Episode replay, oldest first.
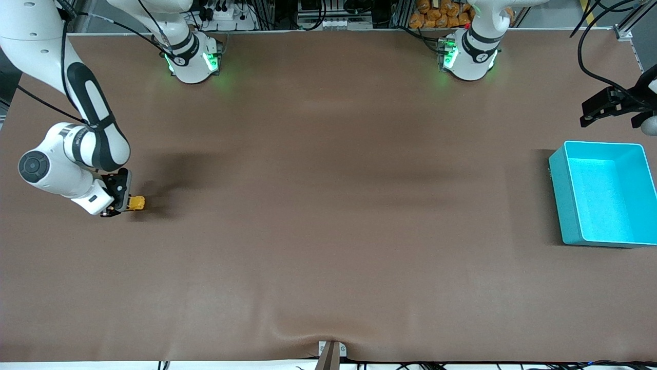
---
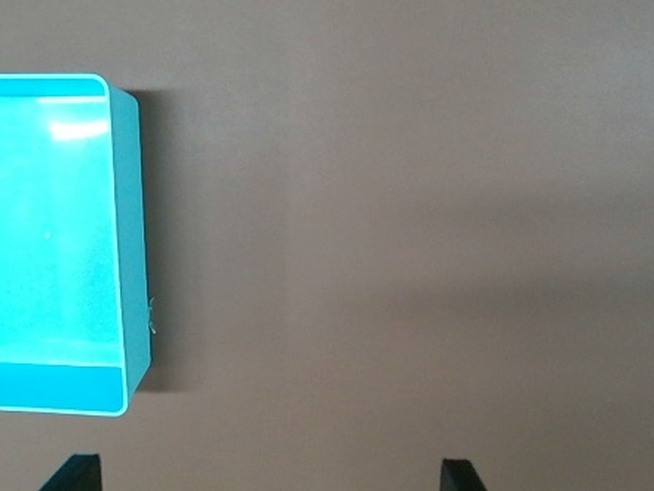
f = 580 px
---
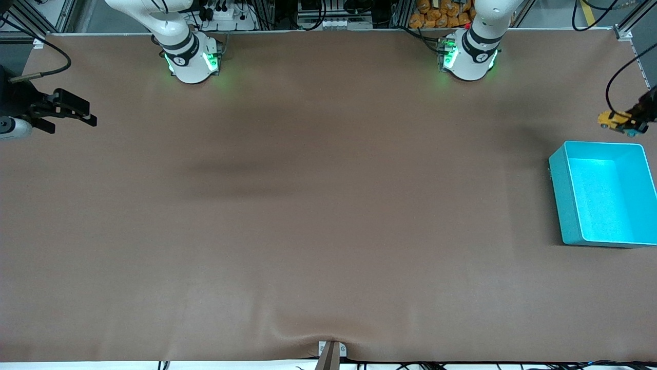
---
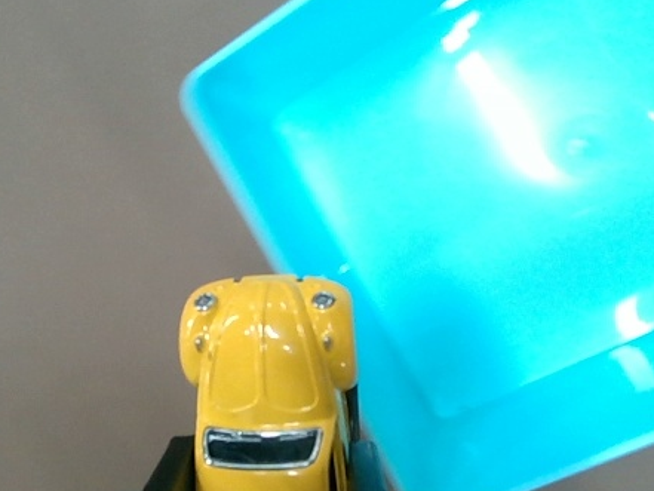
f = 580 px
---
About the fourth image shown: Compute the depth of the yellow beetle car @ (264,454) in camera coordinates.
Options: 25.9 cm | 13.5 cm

13.5 cm

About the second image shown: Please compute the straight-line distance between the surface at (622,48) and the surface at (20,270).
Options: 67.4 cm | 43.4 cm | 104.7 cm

67.4 cm

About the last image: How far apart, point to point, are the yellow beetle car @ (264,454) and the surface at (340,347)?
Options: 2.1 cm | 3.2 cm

3.2 cm

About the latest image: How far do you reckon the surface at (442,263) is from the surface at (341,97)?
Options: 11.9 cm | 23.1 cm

11.9 cm

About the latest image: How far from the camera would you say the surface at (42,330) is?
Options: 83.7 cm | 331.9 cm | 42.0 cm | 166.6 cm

42.0 cm

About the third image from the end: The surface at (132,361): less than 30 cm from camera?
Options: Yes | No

No

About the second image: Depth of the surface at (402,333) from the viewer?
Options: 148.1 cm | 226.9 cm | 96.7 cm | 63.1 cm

63.1 cm

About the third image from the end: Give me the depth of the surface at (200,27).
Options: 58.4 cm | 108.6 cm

58.4 cm

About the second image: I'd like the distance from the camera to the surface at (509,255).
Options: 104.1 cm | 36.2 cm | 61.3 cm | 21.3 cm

61.3 cm

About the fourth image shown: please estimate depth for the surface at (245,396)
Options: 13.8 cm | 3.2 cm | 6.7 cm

13.8 cm

